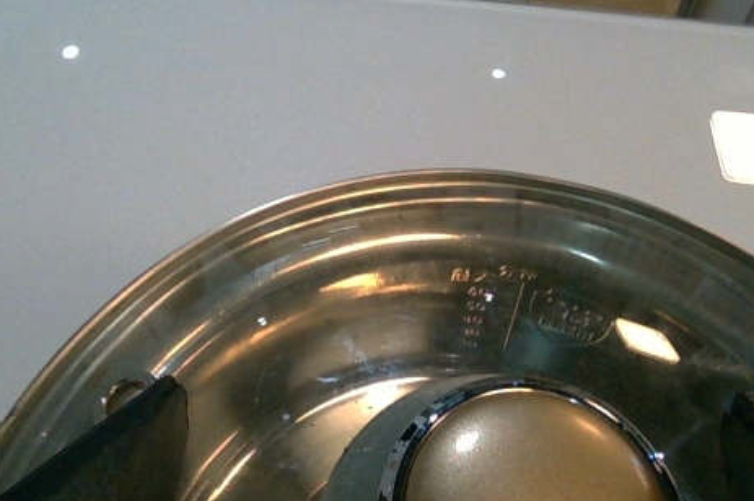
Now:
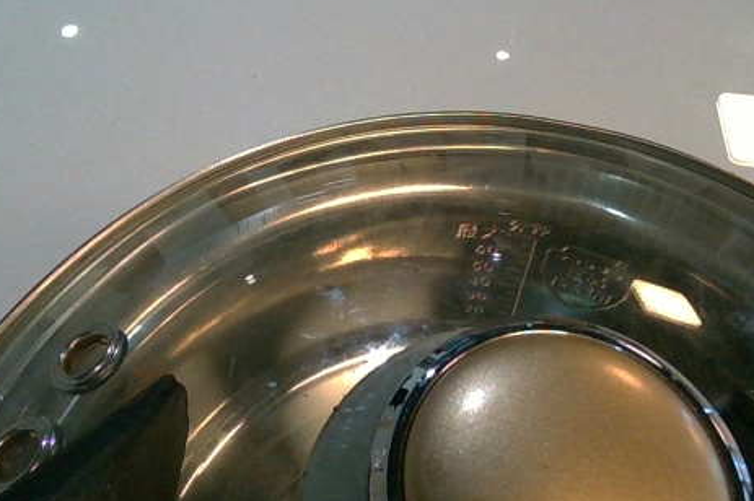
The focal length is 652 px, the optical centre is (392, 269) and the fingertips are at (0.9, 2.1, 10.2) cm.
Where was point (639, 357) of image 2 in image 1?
[599, 412]
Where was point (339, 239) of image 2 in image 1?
[344, 283]
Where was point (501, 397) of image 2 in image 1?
[483, 447]
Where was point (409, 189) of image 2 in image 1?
[407, 238]
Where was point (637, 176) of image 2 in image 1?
[617, 227]
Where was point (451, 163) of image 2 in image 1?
[447, 214]
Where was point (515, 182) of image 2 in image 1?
[505, 232]
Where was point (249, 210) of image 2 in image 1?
[262, 260]
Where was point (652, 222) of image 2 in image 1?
[630, 269]
